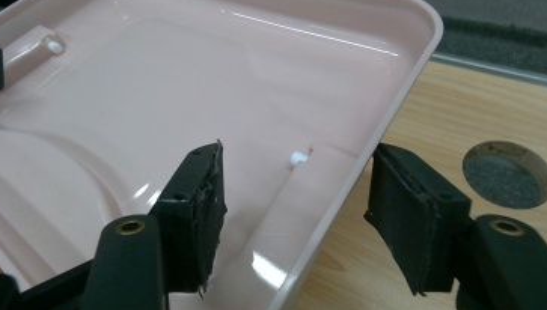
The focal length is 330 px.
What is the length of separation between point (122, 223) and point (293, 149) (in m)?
0.097

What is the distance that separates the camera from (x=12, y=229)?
5.40 inches

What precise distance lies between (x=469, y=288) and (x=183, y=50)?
0.184 metres

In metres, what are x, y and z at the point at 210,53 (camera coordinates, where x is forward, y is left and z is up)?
(0.192, 0.037, 0.060)

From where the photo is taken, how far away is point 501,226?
6.6 centimetres

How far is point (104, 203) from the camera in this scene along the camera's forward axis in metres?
0.149

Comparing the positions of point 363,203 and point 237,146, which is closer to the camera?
point 237,146

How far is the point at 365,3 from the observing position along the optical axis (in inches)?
6.37

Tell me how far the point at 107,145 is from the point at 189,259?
0.124 meters

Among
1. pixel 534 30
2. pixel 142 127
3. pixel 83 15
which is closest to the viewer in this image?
pixel 142 127

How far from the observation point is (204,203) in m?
0.077

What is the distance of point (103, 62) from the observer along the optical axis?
7.78 inches

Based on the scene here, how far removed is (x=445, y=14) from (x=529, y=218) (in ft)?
4.152

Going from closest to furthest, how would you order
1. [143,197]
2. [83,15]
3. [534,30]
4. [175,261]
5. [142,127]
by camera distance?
[175,261] < [143,197] < [142,127] < [83,15] < [534,30]

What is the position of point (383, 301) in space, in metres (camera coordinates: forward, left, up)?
(0.178, -0.059, -0.079)

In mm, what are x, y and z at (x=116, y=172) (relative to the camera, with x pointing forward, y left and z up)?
(163, 78, -9)

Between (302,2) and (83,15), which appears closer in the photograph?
(302,2)

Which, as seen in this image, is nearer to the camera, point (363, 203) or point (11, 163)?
point (11, 163)

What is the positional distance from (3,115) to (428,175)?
21.8cm

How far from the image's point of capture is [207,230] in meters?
0.078

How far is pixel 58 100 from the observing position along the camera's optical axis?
0.608 ft

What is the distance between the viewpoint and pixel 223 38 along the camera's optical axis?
19.6 centimetres

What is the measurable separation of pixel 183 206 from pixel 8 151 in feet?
0.519
